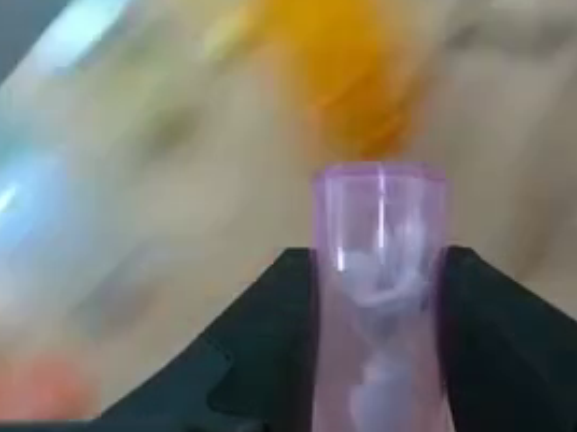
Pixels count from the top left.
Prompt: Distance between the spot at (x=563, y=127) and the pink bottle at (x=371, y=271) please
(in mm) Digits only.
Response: 312

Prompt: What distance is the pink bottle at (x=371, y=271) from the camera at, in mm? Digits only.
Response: 101

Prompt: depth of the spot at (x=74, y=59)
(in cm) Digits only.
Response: 31.4

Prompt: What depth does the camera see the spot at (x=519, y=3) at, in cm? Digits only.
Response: 42.2

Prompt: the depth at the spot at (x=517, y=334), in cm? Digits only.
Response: 7.6

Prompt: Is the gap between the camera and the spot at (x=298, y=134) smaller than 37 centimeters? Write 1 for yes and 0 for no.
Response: 1

